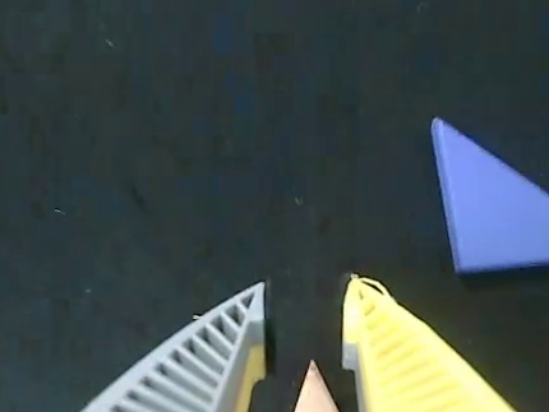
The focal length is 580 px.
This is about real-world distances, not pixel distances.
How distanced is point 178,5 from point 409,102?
8.3cm

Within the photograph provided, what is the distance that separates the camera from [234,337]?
11.1 cm

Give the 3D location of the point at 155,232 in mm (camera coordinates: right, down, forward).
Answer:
(-36, 8, 175)

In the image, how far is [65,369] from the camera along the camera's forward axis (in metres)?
0.17

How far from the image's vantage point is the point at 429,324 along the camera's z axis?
0.16 meters

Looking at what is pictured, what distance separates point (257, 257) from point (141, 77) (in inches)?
2.76

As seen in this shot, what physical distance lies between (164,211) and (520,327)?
10.8 cm

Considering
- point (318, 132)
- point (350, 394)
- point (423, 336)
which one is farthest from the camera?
point (318, 132)

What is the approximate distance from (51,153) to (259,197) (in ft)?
0.22

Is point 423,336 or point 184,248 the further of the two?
point 184,248

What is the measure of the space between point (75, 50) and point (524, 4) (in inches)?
5.72

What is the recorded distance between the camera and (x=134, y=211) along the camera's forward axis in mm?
177

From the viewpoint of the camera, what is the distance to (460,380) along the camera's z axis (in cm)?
9.4

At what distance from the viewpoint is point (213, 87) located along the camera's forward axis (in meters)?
0.19

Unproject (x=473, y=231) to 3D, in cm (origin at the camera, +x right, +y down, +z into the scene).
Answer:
(5.6, 0.7, 16.2)

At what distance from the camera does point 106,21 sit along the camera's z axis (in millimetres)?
195

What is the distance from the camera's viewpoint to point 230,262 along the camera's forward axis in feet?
0.56

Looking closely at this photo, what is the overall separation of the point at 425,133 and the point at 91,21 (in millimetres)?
115

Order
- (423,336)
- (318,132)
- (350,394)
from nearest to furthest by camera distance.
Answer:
(423,336) < (350,394) < (318,132)

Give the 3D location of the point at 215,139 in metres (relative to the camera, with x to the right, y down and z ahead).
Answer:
(-0.018, -0.021, 0.181)

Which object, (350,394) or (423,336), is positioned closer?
(423,336)

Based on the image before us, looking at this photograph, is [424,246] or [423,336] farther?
[424,246]

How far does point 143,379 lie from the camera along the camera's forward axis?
96 millimetres
